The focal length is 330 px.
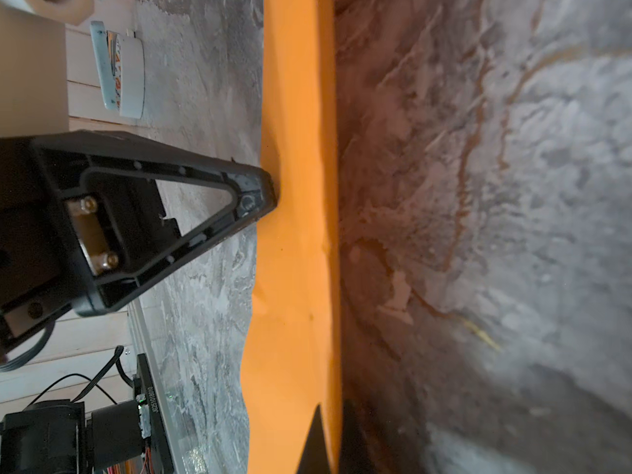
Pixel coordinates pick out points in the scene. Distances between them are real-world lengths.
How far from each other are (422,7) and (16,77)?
0.474ft

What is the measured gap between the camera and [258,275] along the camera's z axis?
0.494 feet

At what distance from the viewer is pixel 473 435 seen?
0.229ft

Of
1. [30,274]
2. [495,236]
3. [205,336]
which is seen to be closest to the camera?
[495,236]

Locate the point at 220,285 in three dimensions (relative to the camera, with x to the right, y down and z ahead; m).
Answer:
(-0.058, 0.028, 0.206)

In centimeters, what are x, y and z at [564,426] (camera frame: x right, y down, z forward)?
(4.4, 3.1, 5.5)

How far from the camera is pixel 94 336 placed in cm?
67.1

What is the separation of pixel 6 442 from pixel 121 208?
367mm

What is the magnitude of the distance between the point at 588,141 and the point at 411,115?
1.52 inches

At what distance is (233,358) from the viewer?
0.634 ft

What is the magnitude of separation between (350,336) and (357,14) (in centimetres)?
9.0

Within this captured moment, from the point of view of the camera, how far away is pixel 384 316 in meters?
0.09

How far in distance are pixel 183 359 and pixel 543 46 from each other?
12.56 inches

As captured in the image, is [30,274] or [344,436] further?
[30,274]

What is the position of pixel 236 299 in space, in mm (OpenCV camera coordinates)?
(-44, 32, 185)

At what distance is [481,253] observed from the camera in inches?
2.61

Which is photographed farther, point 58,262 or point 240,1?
point 240,1

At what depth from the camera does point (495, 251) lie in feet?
0.21

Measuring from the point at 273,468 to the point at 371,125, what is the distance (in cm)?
14.3

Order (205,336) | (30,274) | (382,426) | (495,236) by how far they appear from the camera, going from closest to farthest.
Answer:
(495,236) < (382,426) < (30,274) < (205,336)

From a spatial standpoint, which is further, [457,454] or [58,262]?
[58,262]

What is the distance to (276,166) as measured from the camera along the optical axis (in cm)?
12.8

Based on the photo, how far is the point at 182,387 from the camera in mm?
310
